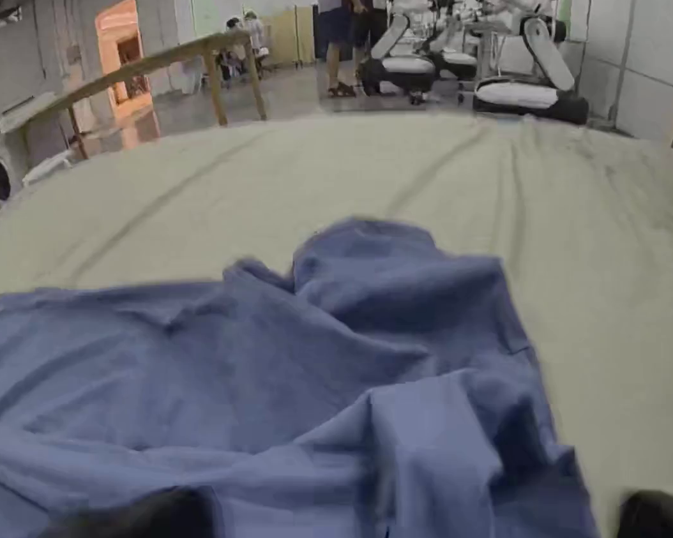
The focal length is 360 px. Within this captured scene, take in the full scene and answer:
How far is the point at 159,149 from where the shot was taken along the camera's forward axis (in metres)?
0.820

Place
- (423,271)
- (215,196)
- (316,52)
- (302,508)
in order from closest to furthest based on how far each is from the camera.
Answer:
(302,508) < (423,271) < (215,196) < (316,52)

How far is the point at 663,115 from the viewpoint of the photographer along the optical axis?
1.633 metres

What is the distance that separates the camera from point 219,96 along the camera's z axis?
64.00 inches

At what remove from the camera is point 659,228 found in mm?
299

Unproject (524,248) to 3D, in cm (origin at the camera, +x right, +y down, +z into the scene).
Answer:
(16.5, -2.2, 29.1)

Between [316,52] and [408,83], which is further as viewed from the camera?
[316,52]

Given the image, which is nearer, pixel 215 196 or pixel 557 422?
pixel 557 422

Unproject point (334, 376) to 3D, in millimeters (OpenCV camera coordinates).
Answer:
(-2, 55, 182)

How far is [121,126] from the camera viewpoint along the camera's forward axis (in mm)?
5396

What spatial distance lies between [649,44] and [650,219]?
2713 mm

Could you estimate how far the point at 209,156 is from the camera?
0.653 m

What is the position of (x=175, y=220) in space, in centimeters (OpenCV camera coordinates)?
(-20.3, -6.4, 43.2)

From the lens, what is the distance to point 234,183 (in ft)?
1.641

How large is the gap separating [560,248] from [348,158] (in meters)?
0.330

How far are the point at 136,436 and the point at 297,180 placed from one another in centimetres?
36.2

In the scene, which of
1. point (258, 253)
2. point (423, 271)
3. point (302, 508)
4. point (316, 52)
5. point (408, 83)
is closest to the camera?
point (302, 508)

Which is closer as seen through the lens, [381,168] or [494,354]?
[494,354]

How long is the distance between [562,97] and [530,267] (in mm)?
2087

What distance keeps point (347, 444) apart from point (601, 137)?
78.2 centimetres

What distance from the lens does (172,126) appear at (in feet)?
14.144

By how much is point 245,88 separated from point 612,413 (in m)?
6.534

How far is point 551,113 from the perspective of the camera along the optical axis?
1.731 metres
